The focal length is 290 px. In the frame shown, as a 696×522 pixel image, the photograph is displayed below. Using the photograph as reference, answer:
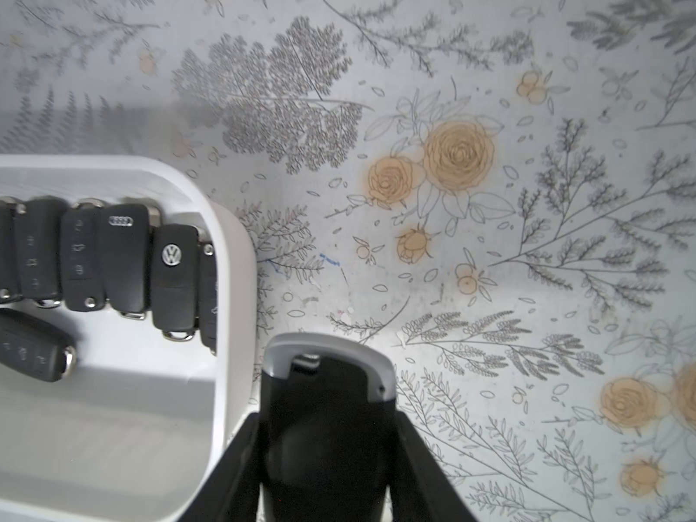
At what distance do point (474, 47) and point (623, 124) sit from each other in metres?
0.091

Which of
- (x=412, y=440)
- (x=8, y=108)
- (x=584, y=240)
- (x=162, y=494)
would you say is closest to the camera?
(x=412, y=440)

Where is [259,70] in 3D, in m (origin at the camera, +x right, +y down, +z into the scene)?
(-0.058, -0.116, 0.186)

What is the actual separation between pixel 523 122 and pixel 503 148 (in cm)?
1.8

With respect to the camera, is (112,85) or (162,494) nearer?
(162,494)

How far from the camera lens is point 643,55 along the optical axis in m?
0.173

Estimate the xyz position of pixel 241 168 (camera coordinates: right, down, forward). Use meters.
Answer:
(-0.071, -0.057, 0.188)

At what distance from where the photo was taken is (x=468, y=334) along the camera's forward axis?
182mm

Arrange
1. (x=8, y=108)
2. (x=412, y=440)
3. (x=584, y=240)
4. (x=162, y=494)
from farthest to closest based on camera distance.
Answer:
(x=8, y=108)
(x=584, y=240)
(x=162, y=494)
(x=412, y=440)

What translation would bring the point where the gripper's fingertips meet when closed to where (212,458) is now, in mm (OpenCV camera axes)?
(-53, 31, 31)

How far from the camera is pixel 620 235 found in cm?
17.6

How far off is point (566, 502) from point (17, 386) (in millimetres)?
377

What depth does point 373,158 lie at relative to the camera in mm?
183

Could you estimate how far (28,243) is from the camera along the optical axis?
0.591 feet

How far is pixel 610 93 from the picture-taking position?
0.572 feet

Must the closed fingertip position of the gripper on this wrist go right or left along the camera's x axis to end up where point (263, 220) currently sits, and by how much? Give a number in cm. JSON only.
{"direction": "left", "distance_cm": 4.9}

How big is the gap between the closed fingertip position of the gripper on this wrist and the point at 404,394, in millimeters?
103

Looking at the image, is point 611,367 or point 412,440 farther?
point 611,367

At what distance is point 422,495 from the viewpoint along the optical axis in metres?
0.065

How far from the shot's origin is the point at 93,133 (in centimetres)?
19.5

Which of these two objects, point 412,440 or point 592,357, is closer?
point 412,440

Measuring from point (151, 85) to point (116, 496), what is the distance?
0.773 ft

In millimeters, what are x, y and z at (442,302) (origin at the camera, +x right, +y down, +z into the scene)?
(56, 23, 182)

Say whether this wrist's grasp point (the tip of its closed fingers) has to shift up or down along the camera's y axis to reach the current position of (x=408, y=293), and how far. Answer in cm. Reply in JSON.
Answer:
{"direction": "up", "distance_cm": 3.2}

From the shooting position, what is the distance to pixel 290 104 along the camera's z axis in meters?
0.185

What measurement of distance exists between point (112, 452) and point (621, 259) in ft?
1.065
